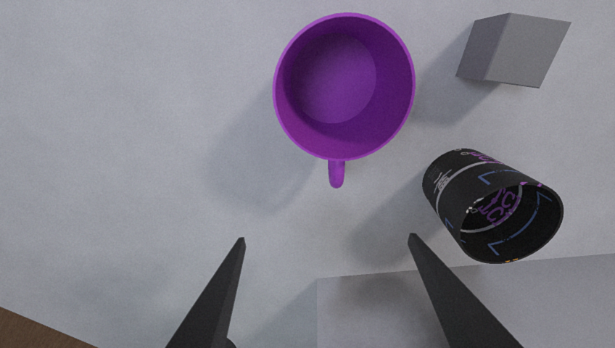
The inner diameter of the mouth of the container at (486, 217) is 7.0 cm.
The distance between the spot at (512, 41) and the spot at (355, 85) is 11.0 cm.
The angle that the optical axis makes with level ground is 65 deg.
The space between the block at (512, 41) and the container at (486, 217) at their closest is 5.9 cm.
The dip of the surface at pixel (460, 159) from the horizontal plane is 87 deg.
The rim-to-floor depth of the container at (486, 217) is 7.5 cm.
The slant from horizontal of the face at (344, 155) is 88 deg.
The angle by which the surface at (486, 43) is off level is 90 deg.
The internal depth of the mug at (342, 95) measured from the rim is 8.8 cm.
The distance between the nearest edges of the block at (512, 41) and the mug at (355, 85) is 6.5 cm.
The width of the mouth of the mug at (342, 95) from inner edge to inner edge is 7.7 cm.
